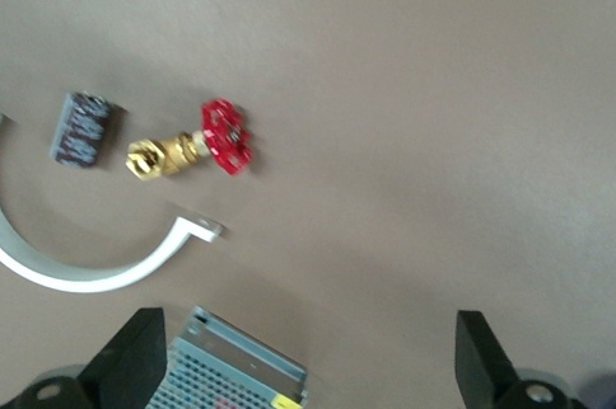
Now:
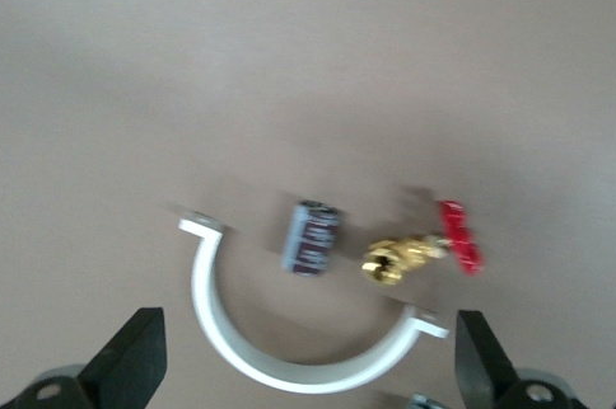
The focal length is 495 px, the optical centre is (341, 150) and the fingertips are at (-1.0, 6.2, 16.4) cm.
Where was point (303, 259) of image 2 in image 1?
[65, 146]
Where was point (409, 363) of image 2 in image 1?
[186, 271]
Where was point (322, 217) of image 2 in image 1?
[88, 105]
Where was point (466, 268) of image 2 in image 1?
[229, 168]
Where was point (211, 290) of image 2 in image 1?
out of view
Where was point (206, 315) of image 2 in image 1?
out of view
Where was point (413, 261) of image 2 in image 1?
[178, 158]
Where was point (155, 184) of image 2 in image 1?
out of view
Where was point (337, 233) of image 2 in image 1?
[111, 127]
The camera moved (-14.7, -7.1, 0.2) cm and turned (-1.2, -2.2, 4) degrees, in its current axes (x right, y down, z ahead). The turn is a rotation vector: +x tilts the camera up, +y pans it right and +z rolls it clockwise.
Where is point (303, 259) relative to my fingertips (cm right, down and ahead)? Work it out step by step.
Match in image 1: (65, 146)
Lens distortion: small
With the camera's turn undone = (65, 146) rotated by (1.2, 2.2, -4) degrees = (89, 154)
Disparity in x = 89 - 303 = -214 px
Pixels from centre = 89 - 341 = -252 px
Depth = (focal length * move right - pixels from centre * move ahead) / disparity = (495 * (-14.7) - (-252) * 0.2) / (-214) = (-7276.5 - (-50.4)) / (-214) = -7226.1 / (-214) = 33.8 cm
Right of the camera = (x - centre x) * depth / focal length = (303 - 341) * 33.8 / 495 = -2.6 cm
Down from the camera = (y - centre y) * depth / focal length = (259 - 150) * 33.8 / 495 = 7.4 cm
From the fingertips = (right, down, depth) - fingertips = (-2.6, 7.4, 33.8) - (-1.0, 6.2, 16.4) = (-1.6, 1.2, 17.4) cm
Between the fingers? no
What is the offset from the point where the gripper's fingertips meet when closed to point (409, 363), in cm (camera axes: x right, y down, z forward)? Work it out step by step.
Match in image 1: (186, 271)
Lens distortion: small
With the camera's turn undone = (186, 271) rotated by (1.2, 2.2, -4) degrees = (216, 269)
Disparity in x = 216 - 409 = -193 px
Pixels from centre = 216 - 341 = -125 px
Depth = (focal length * move right - pixels from centre * move ahead) / disparity = (495 * (-14.7) - (-125) * 0.2) / (-193) = (-7276.5 - (-25)) / (-193) = -7251.5 / (-193) = 37.6 cm
Right of the camera: about 5.2 cm
Down from the camera: about 16.4 cm
From the fingertips = (right, down, depth) - fingertips = (5.2, 16.4, 37.6) - (-1.0, 6.2, 16.4) = (6.2, 10.2, 21.2) cm
Between the fingers? no
